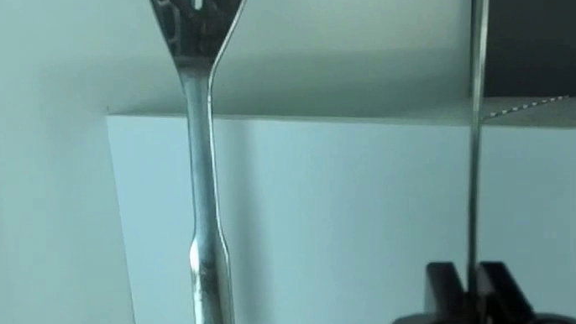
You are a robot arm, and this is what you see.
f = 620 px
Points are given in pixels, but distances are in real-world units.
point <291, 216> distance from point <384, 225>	0.06 m.
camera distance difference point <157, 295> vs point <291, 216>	0.11 m.
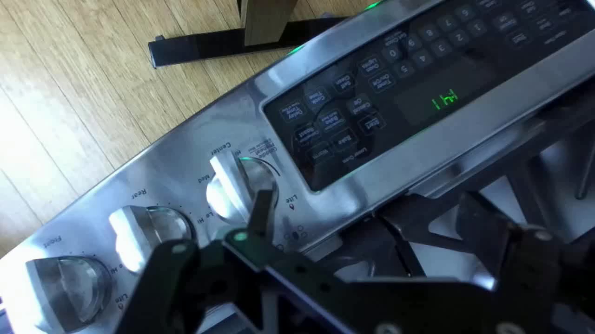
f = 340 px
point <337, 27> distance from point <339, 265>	0.19 m.
